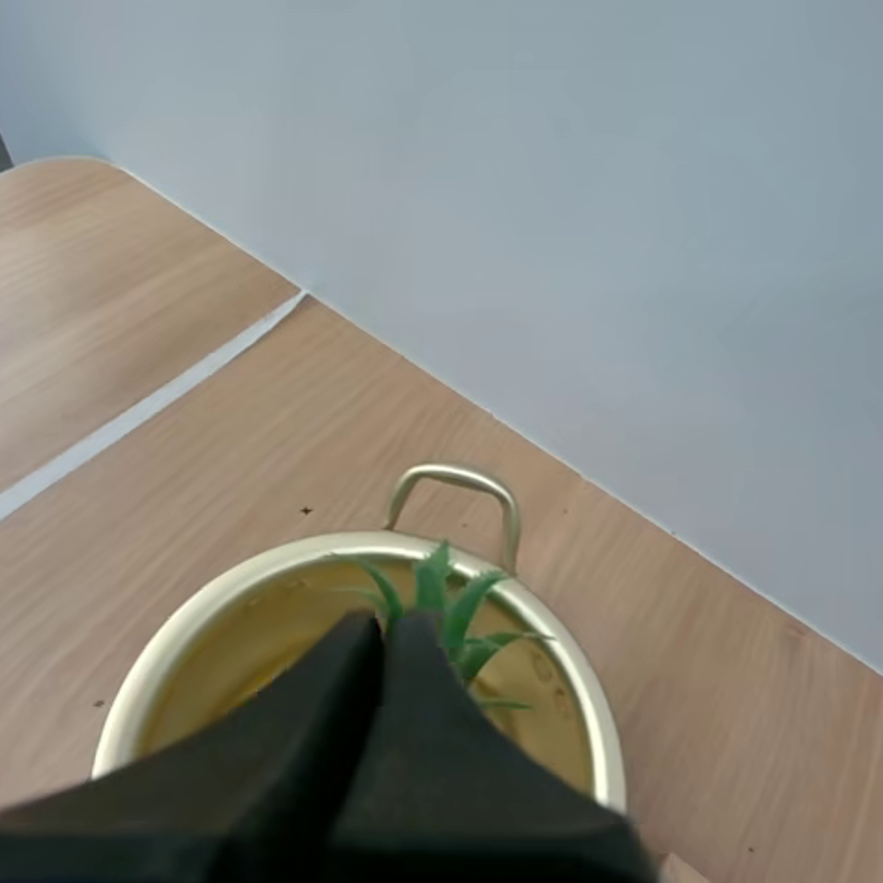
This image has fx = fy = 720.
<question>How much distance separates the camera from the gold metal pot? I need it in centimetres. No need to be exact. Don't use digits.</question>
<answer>Twenty-six centimetres.</answer>
